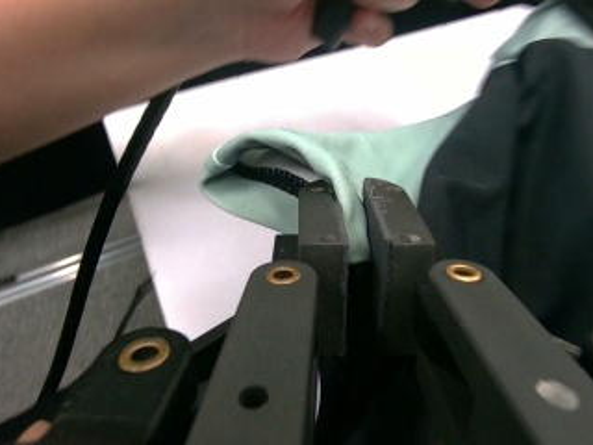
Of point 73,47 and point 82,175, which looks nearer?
point 73,47

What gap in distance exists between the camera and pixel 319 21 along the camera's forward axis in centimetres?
19.9

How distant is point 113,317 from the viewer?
3.325 ft

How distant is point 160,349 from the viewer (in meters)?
0.062

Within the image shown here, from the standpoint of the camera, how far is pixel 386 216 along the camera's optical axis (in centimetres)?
9.3

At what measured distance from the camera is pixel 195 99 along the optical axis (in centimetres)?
36.6

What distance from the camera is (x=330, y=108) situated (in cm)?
33.3

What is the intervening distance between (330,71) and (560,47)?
0.794 ft

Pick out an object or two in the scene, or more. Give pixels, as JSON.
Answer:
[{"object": "mint green hem", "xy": [349, 186]}]

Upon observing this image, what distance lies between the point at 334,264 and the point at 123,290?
1.096 m

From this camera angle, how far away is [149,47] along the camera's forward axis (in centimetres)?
17.7

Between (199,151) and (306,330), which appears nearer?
(306,330)

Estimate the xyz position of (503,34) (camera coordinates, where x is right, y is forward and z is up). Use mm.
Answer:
(223, 419, 203)

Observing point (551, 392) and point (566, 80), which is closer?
point (551, 392)

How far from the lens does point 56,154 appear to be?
1109 mm

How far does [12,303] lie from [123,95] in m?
1.136

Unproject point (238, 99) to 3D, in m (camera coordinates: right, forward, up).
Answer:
(-0.051, 0.359, 0.109)
